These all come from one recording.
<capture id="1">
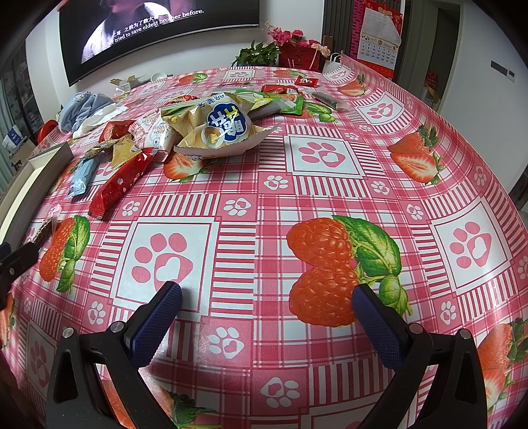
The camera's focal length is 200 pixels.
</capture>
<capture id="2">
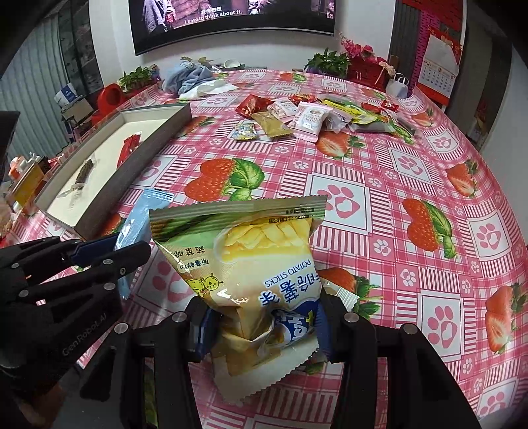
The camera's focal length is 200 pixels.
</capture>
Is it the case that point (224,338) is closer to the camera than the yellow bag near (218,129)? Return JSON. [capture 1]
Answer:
{"estimate": true}
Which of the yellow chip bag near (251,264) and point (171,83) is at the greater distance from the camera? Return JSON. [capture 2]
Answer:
{"estimate": "point (171,83)"}
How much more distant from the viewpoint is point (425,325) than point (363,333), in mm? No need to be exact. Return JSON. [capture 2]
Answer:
{"estimate_mm": 61}
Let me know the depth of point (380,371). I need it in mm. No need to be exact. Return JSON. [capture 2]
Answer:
{"estimate_mm": 109}
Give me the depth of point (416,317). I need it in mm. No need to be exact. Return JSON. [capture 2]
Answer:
{"estimate_mm": 131}
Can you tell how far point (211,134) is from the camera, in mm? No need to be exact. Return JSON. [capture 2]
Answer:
{"estimate_mm": 286}
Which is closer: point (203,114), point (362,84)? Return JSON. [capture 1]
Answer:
{"estimate": "point (203,114)"}
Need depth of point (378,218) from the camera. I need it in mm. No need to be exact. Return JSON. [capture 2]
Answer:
{"estimate_mm": 194}
